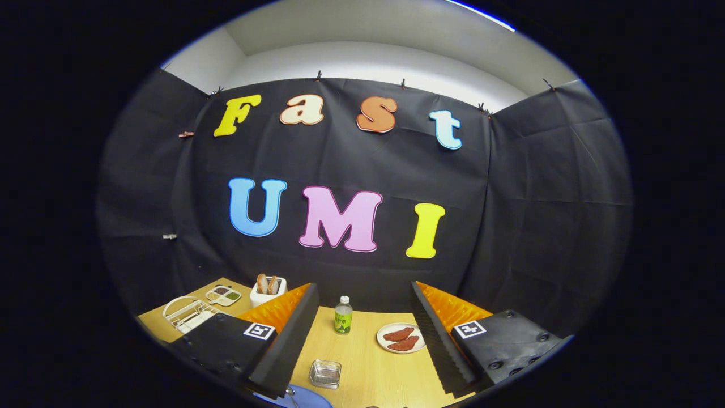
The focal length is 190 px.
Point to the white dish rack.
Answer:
[187, 313]

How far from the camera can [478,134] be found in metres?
0.853

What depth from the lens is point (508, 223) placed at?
732mm

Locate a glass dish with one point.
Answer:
(325, 373)

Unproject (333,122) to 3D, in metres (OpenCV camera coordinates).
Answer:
(-0.165, -0.507, 0.813)

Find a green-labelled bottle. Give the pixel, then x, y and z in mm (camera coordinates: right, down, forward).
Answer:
(342, 315), at (-81, 400, 529)

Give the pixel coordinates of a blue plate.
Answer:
[306,398]

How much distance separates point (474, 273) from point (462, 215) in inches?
15.23

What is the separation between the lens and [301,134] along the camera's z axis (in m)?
0.808

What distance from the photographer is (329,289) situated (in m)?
0.822

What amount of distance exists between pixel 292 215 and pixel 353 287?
488mm

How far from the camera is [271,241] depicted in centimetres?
80.1

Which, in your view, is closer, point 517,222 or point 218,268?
point 517,222

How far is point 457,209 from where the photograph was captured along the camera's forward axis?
0.874 meters

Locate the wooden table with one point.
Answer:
(368,362)

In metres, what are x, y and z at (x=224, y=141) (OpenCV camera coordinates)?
(-0.824, -0.460, 0.763)

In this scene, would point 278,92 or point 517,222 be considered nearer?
point 517,222

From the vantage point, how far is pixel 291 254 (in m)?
0.809

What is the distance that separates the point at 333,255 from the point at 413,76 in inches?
51.16

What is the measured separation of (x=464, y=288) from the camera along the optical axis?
2.935 ft

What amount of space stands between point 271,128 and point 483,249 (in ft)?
4.434
